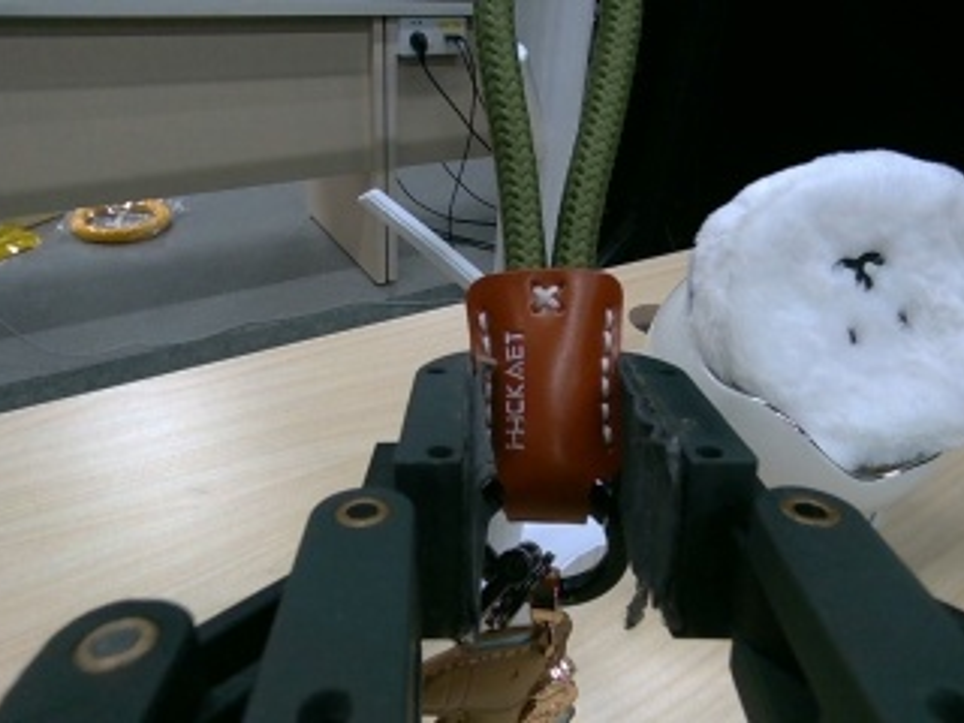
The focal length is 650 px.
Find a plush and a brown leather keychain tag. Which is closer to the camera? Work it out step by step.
Plush: at (869, 293), depth ~ 26.5 cm
Brown leather keychain tag: at (543, 311), depth ~ 9.8 cm
Compare the depths: 9.8 < 26.5
Answer: brown leather keychain tag
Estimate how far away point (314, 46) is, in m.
1.315
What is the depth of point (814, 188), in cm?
25.9
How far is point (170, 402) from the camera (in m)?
0.358
